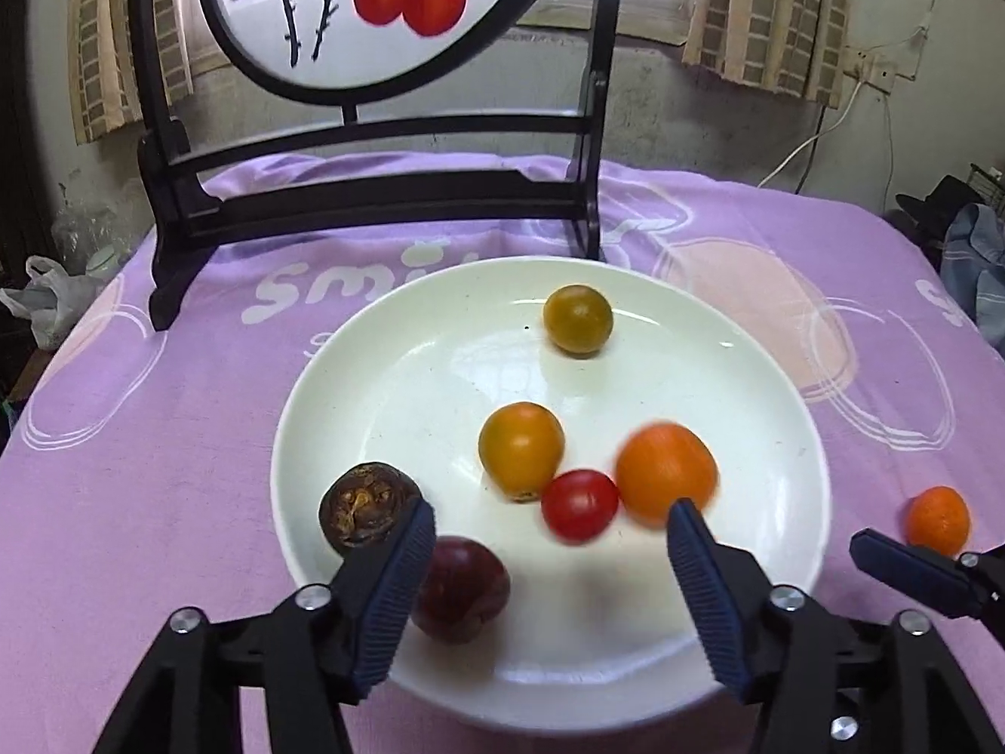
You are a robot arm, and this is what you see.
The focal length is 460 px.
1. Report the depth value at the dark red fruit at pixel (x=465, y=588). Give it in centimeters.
The dark red fruit at pixel (x=465, y=588) sits about 14.1 centimeters away.
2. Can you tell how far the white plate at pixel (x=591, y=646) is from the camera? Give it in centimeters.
16.1 centimeters or so.
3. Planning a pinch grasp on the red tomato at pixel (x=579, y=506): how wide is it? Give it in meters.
It measures about 0.031 meters.
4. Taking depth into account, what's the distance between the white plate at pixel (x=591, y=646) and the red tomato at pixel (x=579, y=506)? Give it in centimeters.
I'd say 5.7 centimeters.
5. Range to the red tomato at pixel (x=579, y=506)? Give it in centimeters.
About 17.9 centimeters.
